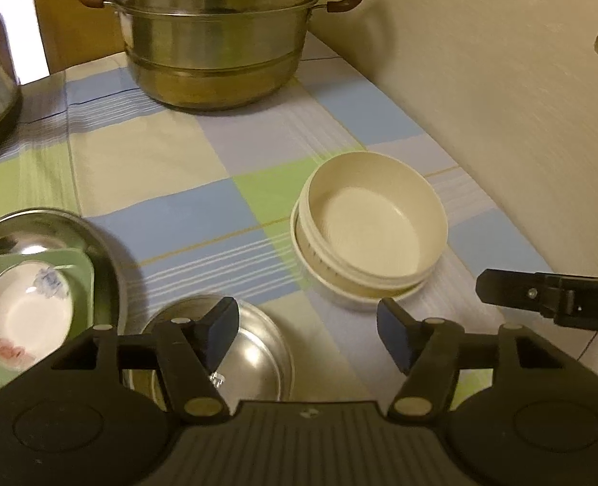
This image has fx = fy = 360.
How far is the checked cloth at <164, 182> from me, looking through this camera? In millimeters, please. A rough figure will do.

365 mm.

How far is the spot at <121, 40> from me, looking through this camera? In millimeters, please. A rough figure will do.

488 mm.

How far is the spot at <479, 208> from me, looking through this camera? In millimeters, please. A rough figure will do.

416 mm.

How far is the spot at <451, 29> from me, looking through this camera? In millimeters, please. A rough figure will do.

385 mm.

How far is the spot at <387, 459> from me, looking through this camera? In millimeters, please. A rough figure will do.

49 mm.

